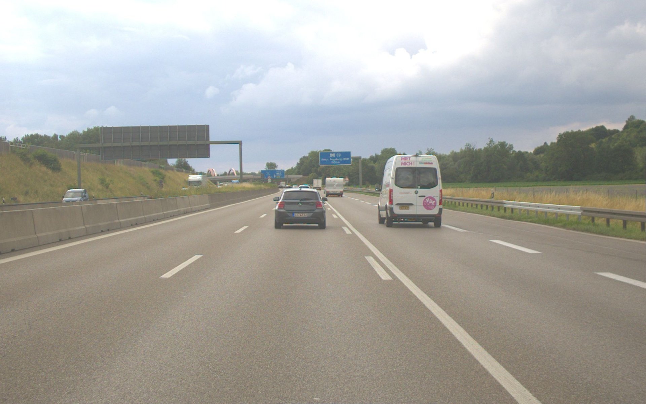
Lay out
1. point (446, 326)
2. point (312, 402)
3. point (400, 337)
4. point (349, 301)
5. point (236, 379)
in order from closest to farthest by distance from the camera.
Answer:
point (312, 402), point (236, 379), point (400, 337), point (446, 326), point (349, 301)

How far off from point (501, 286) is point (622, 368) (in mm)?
8374

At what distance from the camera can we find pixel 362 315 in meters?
14.0

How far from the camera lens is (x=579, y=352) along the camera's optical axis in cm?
1110

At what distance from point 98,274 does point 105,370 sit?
10312 mm

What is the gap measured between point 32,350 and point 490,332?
4860mm

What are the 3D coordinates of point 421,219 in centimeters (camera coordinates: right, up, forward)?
(352, -73, 4016)

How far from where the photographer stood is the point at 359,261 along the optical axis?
2407 centimetres

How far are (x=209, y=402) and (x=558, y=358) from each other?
3.88m

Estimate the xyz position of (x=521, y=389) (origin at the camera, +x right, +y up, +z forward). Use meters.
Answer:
(1.56, -1.48, 8.96)

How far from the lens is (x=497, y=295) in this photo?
16.9 metres

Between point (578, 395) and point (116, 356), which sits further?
point (116, 356)

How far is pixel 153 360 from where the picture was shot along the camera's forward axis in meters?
10.2

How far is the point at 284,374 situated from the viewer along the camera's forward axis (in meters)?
9.63

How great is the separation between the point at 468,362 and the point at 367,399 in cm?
209

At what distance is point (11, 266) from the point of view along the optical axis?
21994mm

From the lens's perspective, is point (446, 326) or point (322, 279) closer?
point (446, 326)

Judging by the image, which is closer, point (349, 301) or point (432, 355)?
point (432, 355)

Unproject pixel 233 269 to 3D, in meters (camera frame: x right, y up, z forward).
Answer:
(-1.60, -1.31, 21.14)

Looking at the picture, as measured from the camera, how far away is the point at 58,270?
68.6 ft

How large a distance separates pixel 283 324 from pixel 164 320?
1441 mm

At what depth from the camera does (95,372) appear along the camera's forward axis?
9700 mm

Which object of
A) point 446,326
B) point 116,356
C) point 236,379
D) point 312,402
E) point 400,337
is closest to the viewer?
point 312,402
